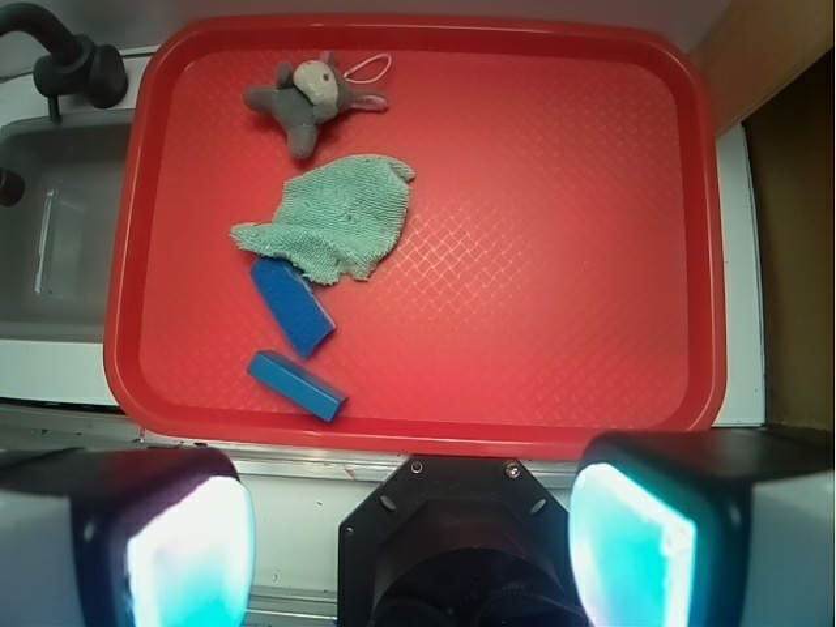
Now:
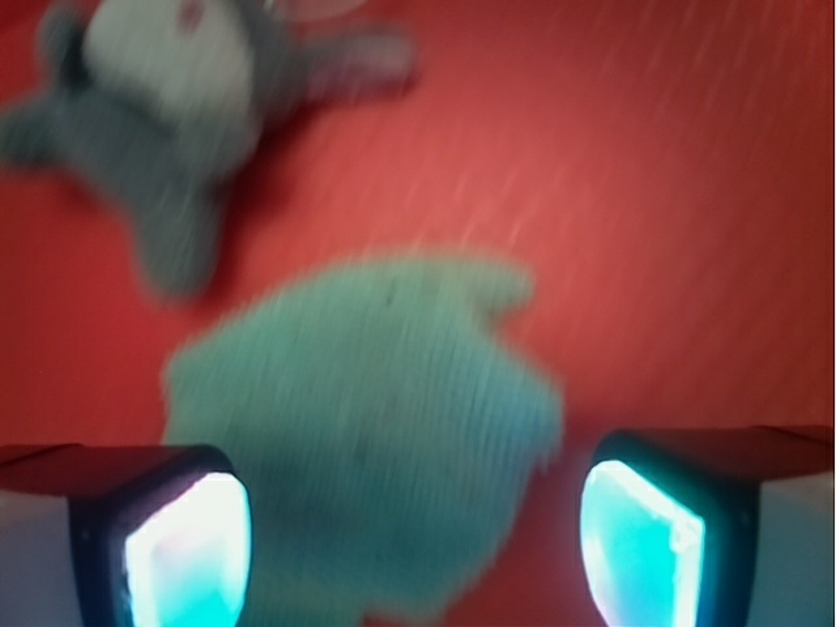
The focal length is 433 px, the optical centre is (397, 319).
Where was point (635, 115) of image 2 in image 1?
[459, 126]
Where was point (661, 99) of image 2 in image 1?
[469, 122]
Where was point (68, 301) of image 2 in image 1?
[248, 159]
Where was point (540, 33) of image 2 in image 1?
[432, 97]
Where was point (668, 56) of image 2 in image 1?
[473, 109]
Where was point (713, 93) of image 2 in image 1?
[488, 122]
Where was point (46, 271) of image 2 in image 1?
[241, 148]
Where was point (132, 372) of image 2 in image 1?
[269, 187]
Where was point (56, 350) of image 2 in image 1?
[238, 176]
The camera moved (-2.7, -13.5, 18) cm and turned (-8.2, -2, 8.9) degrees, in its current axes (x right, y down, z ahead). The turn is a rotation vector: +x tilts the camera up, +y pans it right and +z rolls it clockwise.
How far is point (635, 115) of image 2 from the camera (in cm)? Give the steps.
Match in image 1: (459, 126)
Lens distortion: too large to triangulate
Estimated depth ≈ 9.7 cm
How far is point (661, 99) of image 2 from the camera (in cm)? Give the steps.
Match in image 1: (469, 122)
Lens distortion: too large to triangulate
Estimated depth ≈ 9.6 cm
